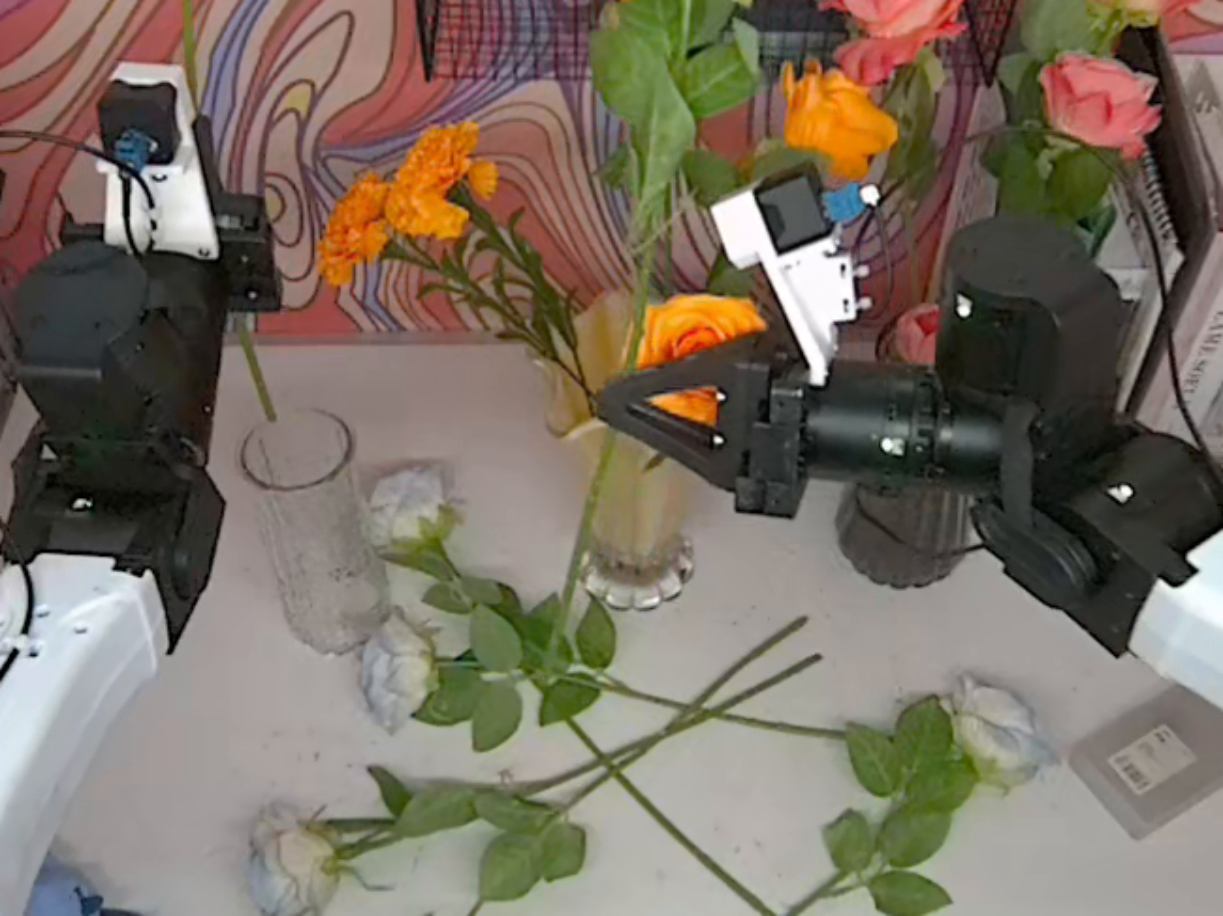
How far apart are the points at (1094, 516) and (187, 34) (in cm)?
78.8
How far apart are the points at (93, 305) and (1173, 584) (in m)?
0.45
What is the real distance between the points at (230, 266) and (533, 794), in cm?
43.2
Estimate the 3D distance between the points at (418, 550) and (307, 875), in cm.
26.7
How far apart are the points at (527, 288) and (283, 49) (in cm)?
32.7
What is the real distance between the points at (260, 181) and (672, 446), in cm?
63.1
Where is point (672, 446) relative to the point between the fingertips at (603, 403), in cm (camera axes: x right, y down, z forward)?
3.3, 2.1, -1.5
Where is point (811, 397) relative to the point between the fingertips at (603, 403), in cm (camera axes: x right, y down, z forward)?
9.3, 0.0, -5.0
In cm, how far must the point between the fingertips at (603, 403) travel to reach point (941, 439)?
16.1
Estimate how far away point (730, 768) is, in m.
0.97
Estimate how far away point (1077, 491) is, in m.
0.55
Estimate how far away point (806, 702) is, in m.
1.00
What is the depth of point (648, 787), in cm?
95.5
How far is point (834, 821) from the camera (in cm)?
93.4
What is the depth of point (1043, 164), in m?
0.87
